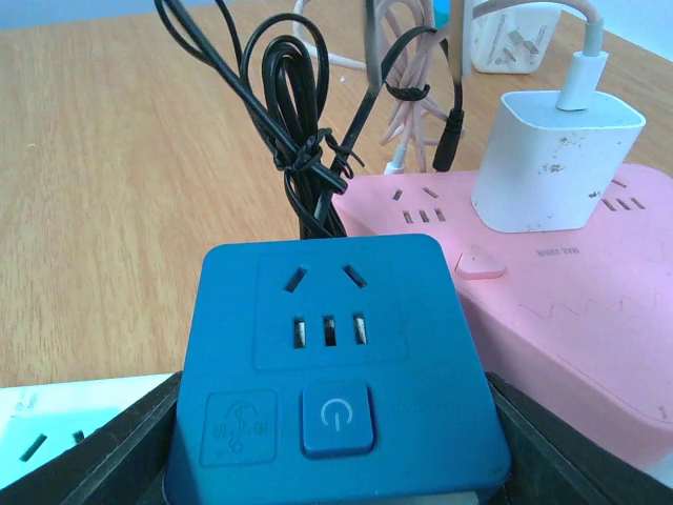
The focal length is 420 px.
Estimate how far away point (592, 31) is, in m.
0.116
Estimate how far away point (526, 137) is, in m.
0.127
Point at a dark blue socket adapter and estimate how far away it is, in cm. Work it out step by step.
Location: (334, 386)
Edges: (183, 373), (481, 366)
Size in pixels = sqrt((481 - 183)^2 + (373 - 366)^2) = 298 px
Real size: about 5.7 cm
Depth = focal length * real size / size in pixels = 420 * 5.7 / 298 = 8.0 cm
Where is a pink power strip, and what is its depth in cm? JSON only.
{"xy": [569, 309], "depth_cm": 12.8}
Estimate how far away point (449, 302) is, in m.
0.090
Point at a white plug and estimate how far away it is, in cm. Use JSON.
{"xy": [512, 37], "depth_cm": 32.9}
